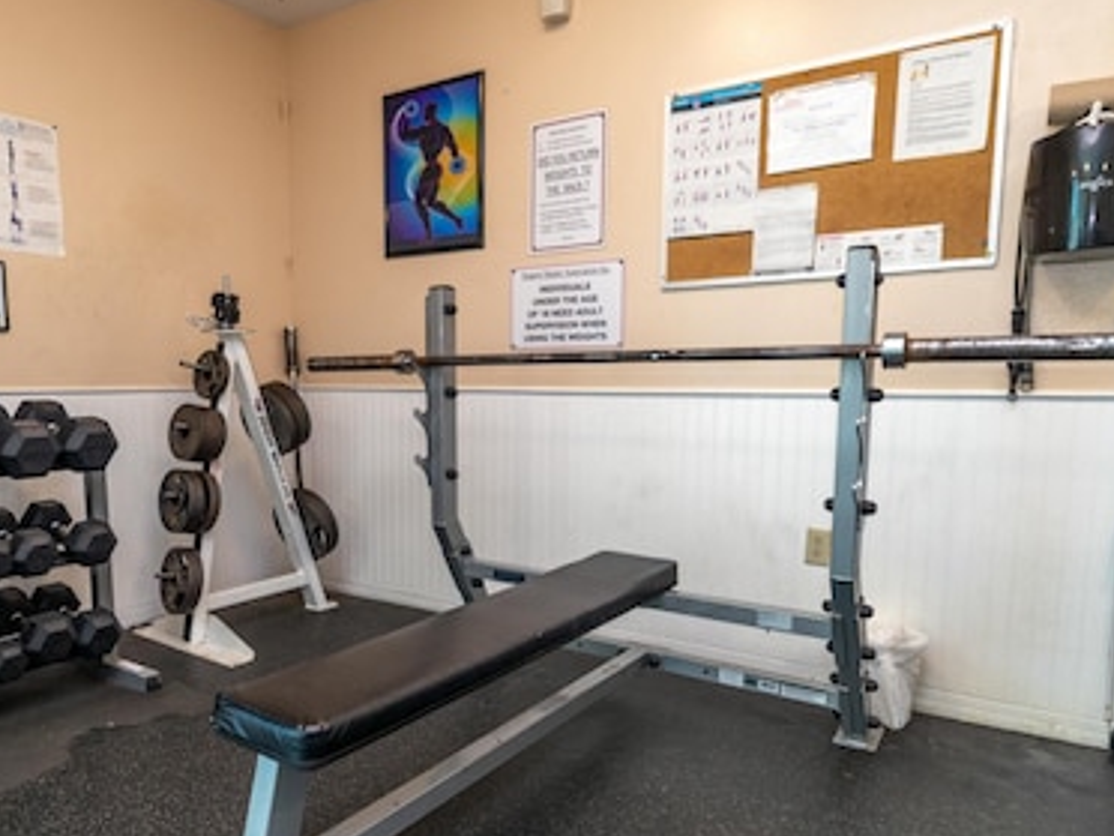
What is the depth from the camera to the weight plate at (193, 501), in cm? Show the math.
Edge pixels: (189, 468), (189, 534)
Physical size across the line of sight ≈ 24.5 cm
Size in pixels = 534 - 468 = 66 px
Focal length ≈ 800 px
Depth = focal length * physical size / size in pixels = 800 * 24.5 / 66 = 297.0 cm
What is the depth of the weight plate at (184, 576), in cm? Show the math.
Edge pixels: (181, 547), (181, 614)
Physical size across the line of sight ≈ 25.0 cm
Size in pixels = 614 - 547 = 67 px
Depth = focal length * physical size / size in pixels = 800 * 25.0 / 67 = 298.5 cm
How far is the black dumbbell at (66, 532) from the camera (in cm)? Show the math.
Edge pixels: (20, 515), (113, 553)
Physical size across the line of sight ≈ 31.1 cm
Size in pixels = sqrt((113 - 20)^2 + (553 - 515)^2) = 100 px
Depth = focal length * physical size / size in pixels = 800 * 31.1 / 100 = 248.8 cm
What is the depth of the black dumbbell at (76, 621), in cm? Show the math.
Edge pixels: (22, 630), (120, 630)
Physical size across the line of sight ≈ 31.0 cm
Size in pixels = 120 - 22 = 98 px
Depth = focal length * physical size / size in pixels = 800 * 31.0 / 98 = 253.1 cm
